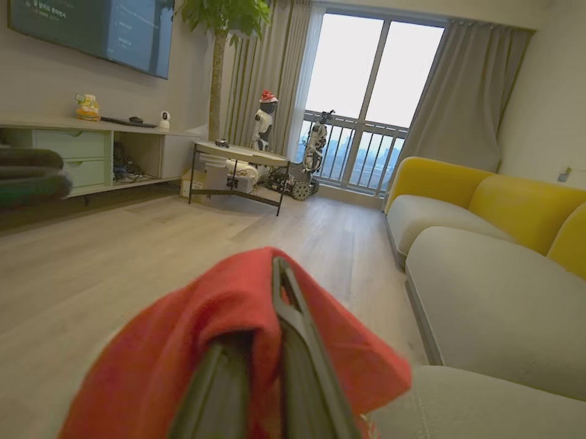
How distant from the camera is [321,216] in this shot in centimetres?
283.1

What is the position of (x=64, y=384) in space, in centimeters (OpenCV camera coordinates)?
(-54.3, 39.5, 66.9)

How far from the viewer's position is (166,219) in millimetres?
1873

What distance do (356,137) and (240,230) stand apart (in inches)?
95.97

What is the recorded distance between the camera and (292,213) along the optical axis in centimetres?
270.6

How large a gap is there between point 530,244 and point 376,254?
0.799 meters

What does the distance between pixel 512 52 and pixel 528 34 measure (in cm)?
21.5

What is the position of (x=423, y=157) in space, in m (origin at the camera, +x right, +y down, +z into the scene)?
(1.412, -0.676, 3.466)

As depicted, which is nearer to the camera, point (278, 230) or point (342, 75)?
point (278, 230)

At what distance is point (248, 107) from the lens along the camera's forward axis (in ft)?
12.051

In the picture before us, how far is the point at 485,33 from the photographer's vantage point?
10.319ft

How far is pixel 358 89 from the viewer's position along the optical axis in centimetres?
375.0

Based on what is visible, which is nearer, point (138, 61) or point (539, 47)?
point (138, 61)

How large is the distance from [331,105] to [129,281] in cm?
339.1

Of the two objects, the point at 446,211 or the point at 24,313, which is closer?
the point at 24,313

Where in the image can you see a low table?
(240, 155)

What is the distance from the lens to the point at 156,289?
1.127 meters

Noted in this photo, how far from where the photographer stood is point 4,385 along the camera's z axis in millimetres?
625

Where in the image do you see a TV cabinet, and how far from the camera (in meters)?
(69, 149), 1.397 meters
